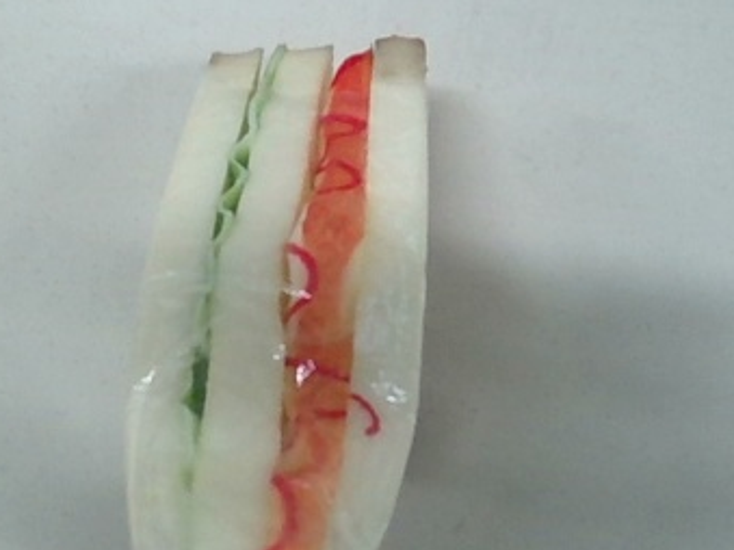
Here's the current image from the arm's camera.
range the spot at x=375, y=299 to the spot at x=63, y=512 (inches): 5.9
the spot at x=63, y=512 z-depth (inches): 9.5
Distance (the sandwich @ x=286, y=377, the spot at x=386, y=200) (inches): 1.5
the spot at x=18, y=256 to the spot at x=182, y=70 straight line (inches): 2.7
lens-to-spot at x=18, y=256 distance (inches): 8.9
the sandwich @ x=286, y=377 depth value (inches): 5.4
